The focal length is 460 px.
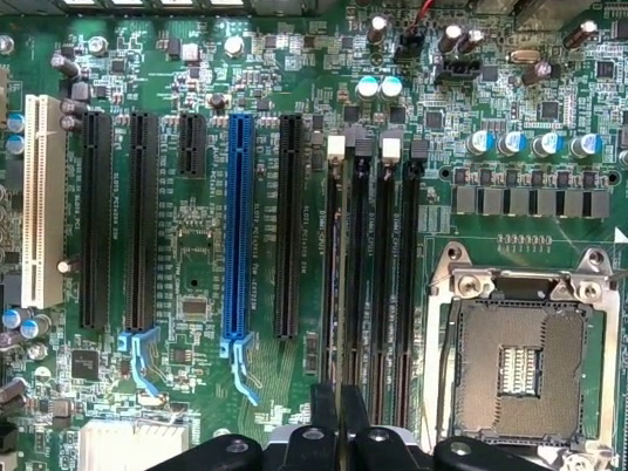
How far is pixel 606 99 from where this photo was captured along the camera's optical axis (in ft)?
0.613

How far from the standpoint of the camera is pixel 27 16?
191 millimetres

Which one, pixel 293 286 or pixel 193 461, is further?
pixel 293 286

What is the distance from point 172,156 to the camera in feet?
0.634

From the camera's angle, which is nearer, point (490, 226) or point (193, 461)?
point (193, 461)

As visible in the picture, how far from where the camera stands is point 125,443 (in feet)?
0.628

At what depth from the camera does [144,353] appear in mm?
187

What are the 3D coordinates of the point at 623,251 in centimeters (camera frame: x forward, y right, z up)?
(18.9, 12.5, -0.6)

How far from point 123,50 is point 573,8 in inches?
6.96

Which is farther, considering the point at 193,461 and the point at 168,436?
the point at 168,436

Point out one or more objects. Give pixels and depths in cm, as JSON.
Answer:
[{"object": "bare CPU socket", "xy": [524, 364], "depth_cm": 19.1}, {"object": "motherboard", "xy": [183, 256], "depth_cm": 19.5}]

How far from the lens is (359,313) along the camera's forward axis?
192 millimetres

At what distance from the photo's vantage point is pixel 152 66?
191mm

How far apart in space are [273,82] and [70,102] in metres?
0.083

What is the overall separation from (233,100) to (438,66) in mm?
85

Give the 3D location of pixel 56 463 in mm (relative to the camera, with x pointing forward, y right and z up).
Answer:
(200, -114, -101)

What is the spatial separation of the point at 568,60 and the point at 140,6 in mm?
176

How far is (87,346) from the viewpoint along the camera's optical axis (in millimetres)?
198
